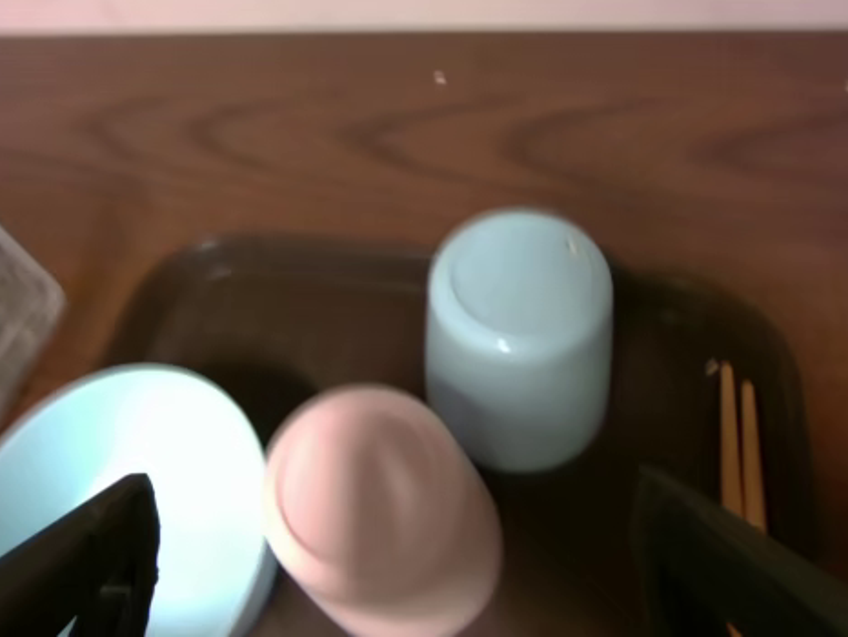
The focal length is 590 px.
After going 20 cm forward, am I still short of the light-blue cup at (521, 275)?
no
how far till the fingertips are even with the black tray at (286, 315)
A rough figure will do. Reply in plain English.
Approximately 19 cm.
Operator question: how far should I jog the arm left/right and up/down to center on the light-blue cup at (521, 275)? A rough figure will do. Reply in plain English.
Roughly 4 cm right and 0 cm up.
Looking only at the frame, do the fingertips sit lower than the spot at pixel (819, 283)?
Yes.
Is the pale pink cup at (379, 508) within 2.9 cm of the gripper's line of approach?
no
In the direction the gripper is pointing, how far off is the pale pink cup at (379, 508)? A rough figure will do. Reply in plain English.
I'd say 5 cm.
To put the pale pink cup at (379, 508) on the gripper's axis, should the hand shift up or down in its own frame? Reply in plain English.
Shift down.
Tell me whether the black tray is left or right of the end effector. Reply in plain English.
Should be left.
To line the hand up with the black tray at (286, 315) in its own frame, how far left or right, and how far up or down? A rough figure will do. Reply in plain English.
You'd move 6 cm left and 5 cm down.
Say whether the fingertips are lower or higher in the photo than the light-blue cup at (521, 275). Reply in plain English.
In the photo, the fingertips appear lower than the light-blue cup at (521, 275).
